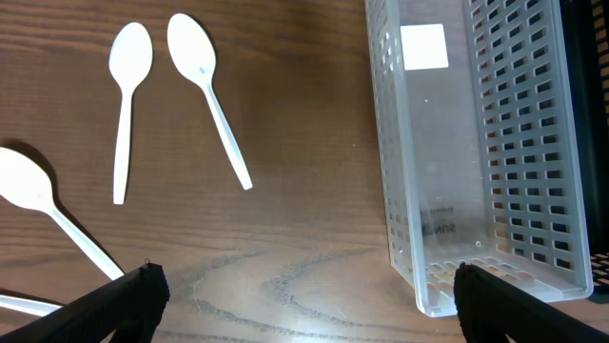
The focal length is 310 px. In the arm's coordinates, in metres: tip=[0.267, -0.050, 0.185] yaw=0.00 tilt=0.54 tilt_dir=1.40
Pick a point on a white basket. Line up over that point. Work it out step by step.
White basket: pixel (482, 185)
Where the gripper would land: (284, 223)
Error right in the image ≈ 0.199 m
Error up in the image ≈ 0.037 m
Image right, in the arm's axes = (cos(yaw), sin(yaw)) = (cos(0.00), sin(0.00)) = (1.000, 0.000)
Image up, in the arm's axes = (-sin(yaw), cos(yaw)) = (0.000, 1.000)
Move = error right × image right + error up × image up = 0.199 × (1.000, 0.000) + 0.037 × (0.000, 1.000) = (0.199, 0.037) m
Target = tip + move = (0.267, -0.050) + (0.199, 0.037) = (0.466, -0.013) m
Distance to move = √(0.199² + 0.037²) = 0.202 m
Lined up before the move (within 0.02 m)? 0.202 ≥ 0.02, so no
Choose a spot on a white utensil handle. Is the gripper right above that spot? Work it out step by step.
White utensil handle: pixel (231, 148)
Where the gripper would land: (284, 223)
Error right in the image ≈ -0.050 m
Error up in the image ≈ 0.070 m
Image right, in the arm's axes = (cos(yaw), sin(yaw)) = (cos(0.00), sin(0.00)) = (1.000, 0.000)
Image up, in the arm's axes = (-sin(yaw), cos(yaw)) = (0.000, 1.000)
Move = error right × image right + error up × image up = -0.050 × (1.000, 0.000) + 0.070 × (0.000, 1.000) = (-0.050, 0.070) m
Target = tip + move = (0.267, -0.050) + (-0.050, 0.070) = (0.217, 0.020) m
Distance to move = √((-0.050)² + 0.070²) = 0.086 m
Lined up (within 0.02 m)? 0.086 ≥ 0.02, so no
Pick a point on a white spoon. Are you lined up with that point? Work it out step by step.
White spoon: pixel (191, 48)
Where the gripper would land: (284, 223)
Error right in the image ≈ -0.089 m
Error up in the image ≈ 0.164 m
Image right, in the arm's axes = (cos(yaw), sin(yaw)) = (cos(0.00), sin(0.00)) = (1.000, 0.000)
Image up, in the arm's axes = (-sin(yaw), cos(yaw)) = (0.000, 1.000)
Move = error right × image right + error up × image up = -0.089 × (1.000, 0.000) + 0.164 × (0.000, 1.000) = (-0.089, 0.164) m
Target = tip + move = (0.267, -0.050) + (-0.089, 0.164) = (0.178, 0.114) m
Distance to move = √((-0.089)² + 0.164²) = 0.187 m
Lined up (within 0.02 m)? 0.187 ≥ 0.02, so no
